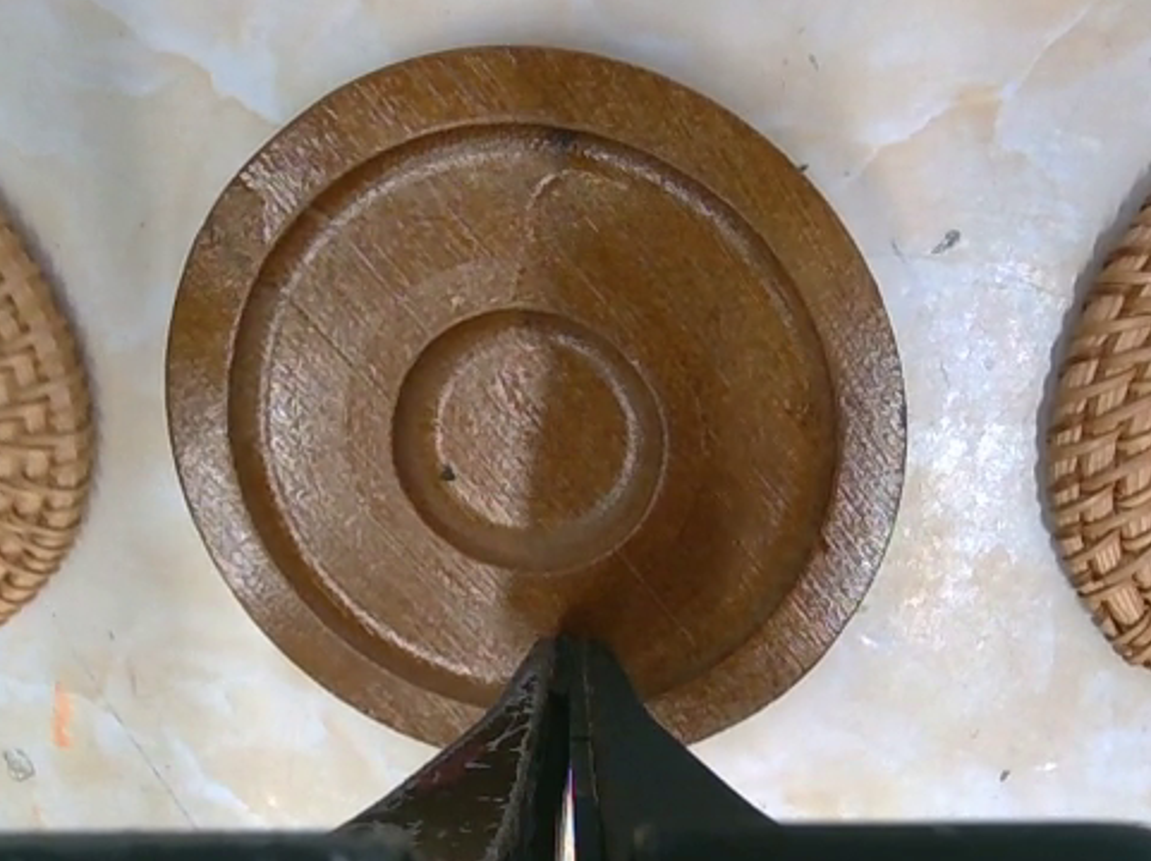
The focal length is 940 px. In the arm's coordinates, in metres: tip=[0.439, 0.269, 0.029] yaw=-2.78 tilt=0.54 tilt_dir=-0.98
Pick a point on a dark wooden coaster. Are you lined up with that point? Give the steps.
Dark wooden coaster: at (537, 395)
Where the gripper would land: (581, 617)
Error right in the image ≈ -0.005 m
Error up in the image ≈ 0.039 m
Image right, in the arm's axes = (cos(yaw), sin(yaw)) = (cos(-2.78), sin(-2.78)) = (-0.935, -0.354)
Image up, in the arm's axes = (-sin(yaw), cos(yaw)) = (0.354, -0.935)
Move = error right × image right + error up × image up = -0.005 × (-0.935, -0.354) + 0.039 × (0.354, -0.935) = (0.018, -0.035) m
New position = tip + move = (0.439, 0.269) + (0.018, -0.035) = (0.457, 0.234) m
Length of the move = √(0.018² + (-0.035)²) = 0.039 m
Lined up (within 0.02 m)? 0.039 ≥ 0.02, so no
